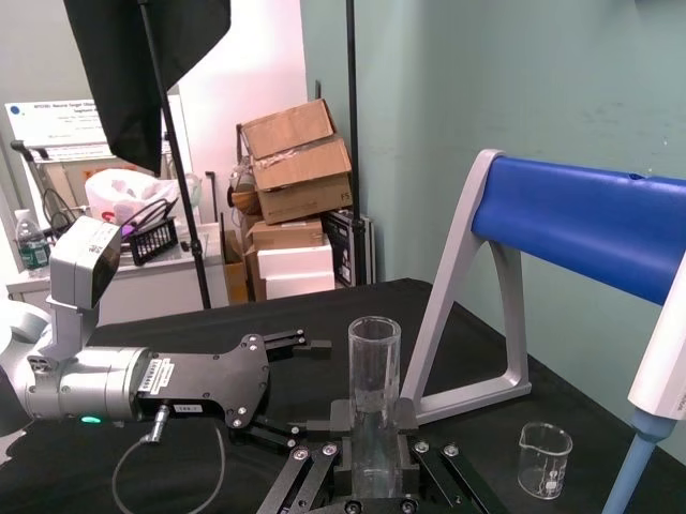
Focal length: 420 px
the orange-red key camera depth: not found
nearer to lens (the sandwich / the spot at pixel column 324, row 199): can't see any sandwich
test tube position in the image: column 374, row 365
